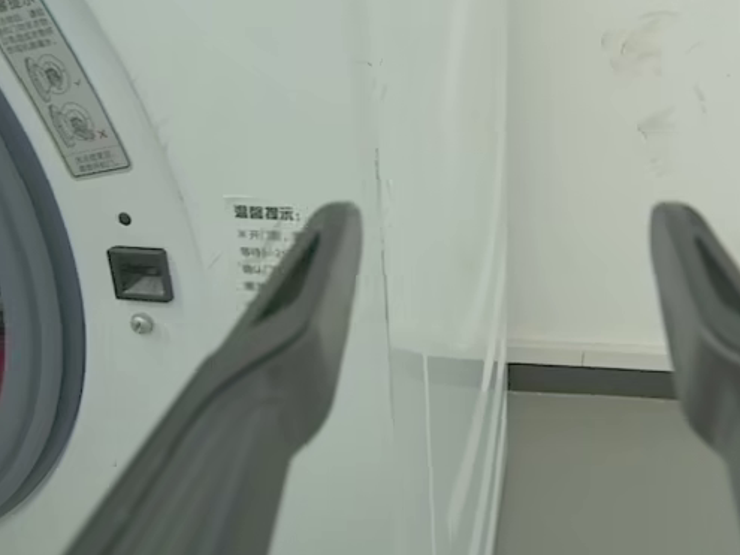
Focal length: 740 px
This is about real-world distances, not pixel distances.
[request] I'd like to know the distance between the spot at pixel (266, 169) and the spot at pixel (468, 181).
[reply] about 0.221 m
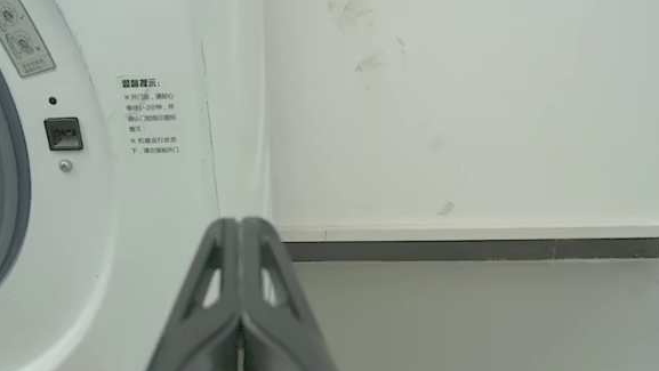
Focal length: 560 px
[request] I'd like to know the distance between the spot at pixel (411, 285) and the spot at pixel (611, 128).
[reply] about 0.414 m
